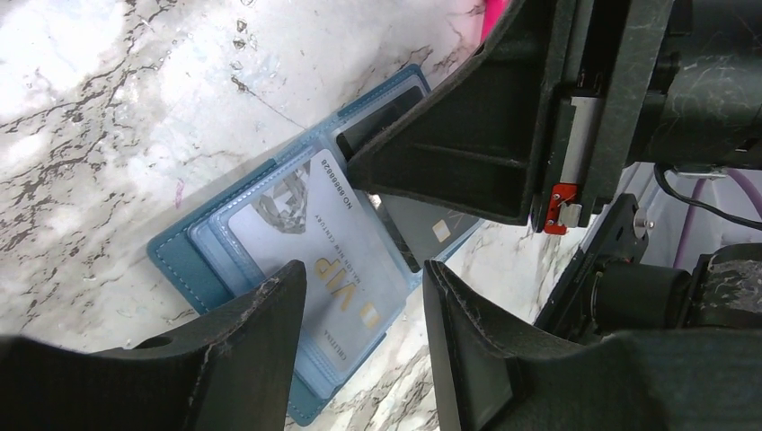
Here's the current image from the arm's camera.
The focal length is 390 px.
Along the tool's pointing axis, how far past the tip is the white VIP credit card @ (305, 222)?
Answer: Roughly 1.0 inches ahead of the tips.
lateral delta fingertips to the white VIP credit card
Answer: I'd say 1.0 inches left.
